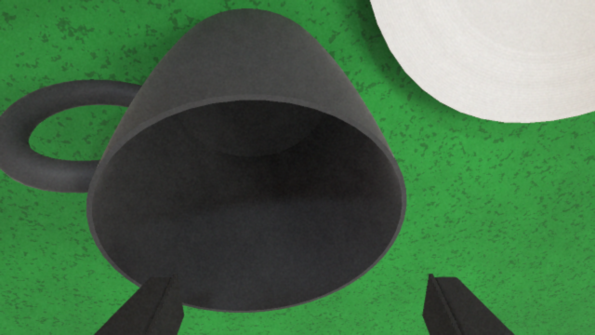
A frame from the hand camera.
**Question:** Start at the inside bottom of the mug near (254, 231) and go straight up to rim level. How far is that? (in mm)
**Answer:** 85 millimeters

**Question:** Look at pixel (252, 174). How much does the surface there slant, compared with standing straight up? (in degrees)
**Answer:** 9°

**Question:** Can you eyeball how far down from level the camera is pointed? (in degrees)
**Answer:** 50°

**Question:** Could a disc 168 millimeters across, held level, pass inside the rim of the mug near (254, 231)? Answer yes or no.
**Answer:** no

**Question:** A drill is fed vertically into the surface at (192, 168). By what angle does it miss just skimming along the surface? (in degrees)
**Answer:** 8°

